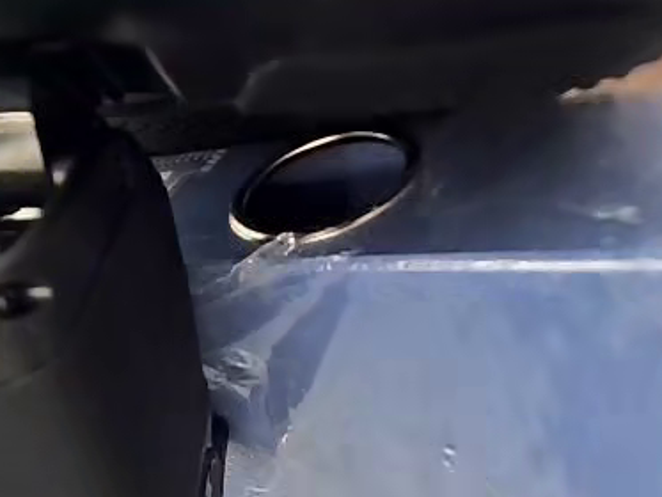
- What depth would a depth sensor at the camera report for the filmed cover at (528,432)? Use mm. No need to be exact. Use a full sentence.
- The filmed cover at (528,432) sits 77 mm from the camera.
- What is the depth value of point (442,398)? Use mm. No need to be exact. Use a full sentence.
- The camera sees point (442,398) at a depth of 79 mm.
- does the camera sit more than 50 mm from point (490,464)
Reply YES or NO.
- YES.
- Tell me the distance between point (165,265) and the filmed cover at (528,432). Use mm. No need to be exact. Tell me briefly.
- Straight-line distance, point (165,265) to the filmed cover at (528,432): 55 mm.
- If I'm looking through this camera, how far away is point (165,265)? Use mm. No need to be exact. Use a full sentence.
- The scene depth at point (165,265) is 67 mm.
